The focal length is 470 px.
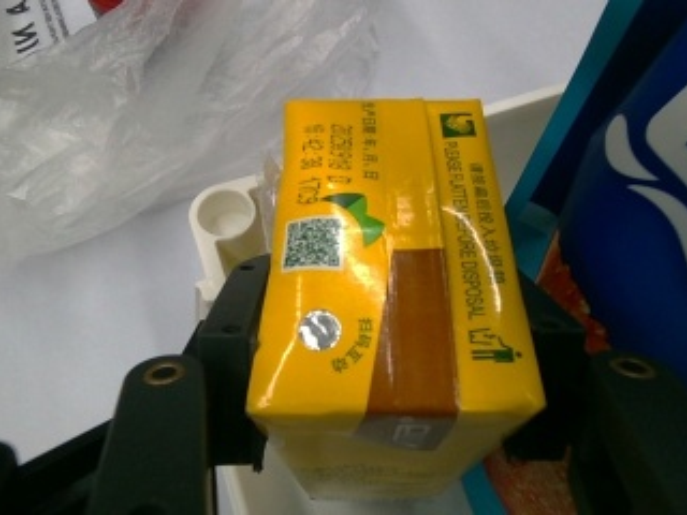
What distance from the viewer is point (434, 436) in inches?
2.78

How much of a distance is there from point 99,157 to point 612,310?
180 mm

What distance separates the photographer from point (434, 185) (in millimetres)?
79

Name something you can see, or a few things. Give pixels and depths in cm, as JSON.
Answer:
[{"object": "yellow drink carton", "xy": [383, 299], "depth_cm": 7.0}]

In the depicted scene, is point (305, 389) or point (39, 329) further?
point (39, 329)

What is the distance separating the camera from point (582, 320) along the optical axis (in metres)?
0.10

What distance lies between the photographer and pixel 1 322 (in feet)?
0.65

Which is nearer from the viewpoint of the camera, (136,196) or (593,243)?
(593,243)

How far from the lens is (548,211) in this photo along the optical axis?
0.13m

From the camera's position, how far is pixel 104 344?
19.7 centimetres

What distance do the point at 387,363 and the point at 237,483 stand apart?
4.41 inches

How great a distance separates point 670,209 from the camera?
0.08 meters

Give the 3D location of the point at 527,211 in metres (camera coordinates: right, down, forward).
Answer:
(0.053, -0.013, 0.135)

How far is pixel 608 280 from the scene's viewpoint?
9.1 cm

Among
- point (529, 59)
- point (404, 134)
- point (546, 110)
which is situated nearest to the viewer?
point (404, 134)

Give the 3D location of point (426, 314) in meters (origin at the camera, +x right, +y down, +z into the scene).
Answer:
(0.012, 0.008, 0.069)

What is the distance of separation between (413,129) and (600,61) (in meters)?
0.04
